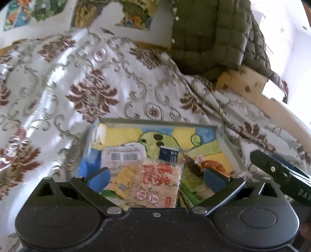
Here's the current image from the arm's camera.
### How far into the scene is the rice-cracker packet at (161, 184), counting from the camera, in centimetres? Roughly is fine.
22cm

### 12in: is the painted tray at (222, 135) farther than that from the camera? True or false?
true

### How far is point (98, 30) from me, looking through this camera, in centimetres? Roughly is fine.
51cm

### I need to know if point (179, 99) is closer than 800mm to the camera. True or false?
true

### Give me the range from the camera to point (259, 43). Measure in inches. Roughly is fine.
22in

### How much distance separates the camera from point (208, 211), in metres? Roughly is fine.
0.06m

